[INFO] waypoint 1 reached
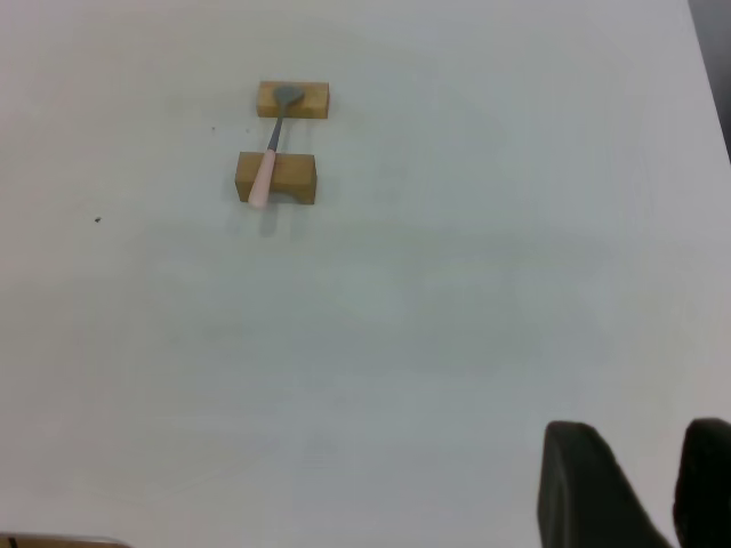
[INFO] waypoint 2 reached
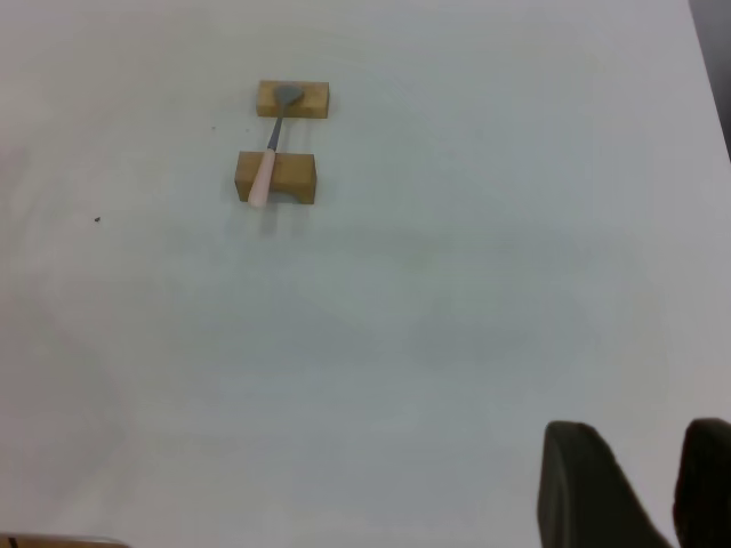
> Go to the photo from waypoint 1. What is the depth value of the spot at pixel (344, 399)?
0.490 m
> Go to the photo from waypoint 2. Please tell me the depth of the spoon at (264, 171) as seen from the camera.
0.542 m
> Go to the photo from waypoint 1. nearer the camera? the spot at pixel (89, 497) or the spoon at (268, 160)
the spot at pixel (89, 497)
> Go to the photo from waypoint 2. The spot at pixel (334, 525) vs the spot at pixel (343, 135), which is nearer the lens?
the spot at pixel (334, 525)
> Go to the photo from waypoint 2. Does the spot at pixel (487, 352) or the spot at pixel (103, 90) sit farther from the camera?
the spot at pixel (103, 90)
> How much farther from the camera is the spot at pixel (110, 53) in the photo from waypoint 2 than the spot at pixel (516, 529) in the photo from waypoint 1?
0.198 m
